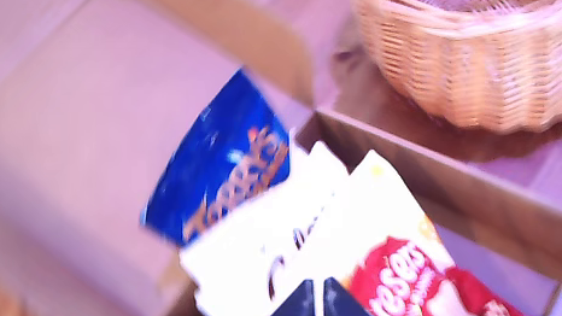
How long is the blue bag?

4 inches

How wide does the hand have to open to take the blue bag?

2 inches

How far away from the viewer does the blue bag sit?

13 inches

